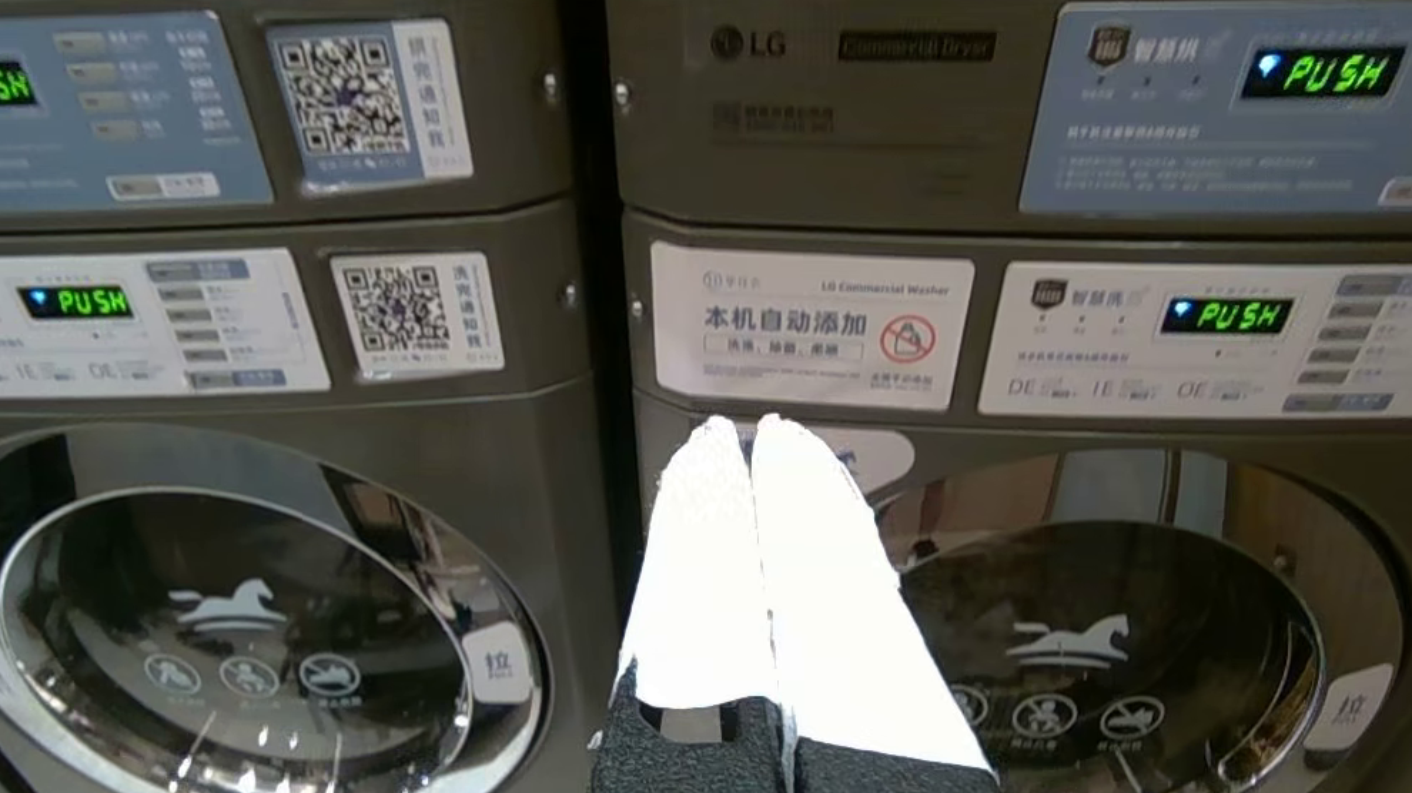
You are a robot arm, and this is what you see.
How wide does the QR sticker at (x=334, y=67) measure? roughly 6.4cm
For the green display reading PUSH at (x=1291, y=70) and the red prohibition sign at (x=904, y=338), whose distance to the camera is larger? That's the red prohibition sign.
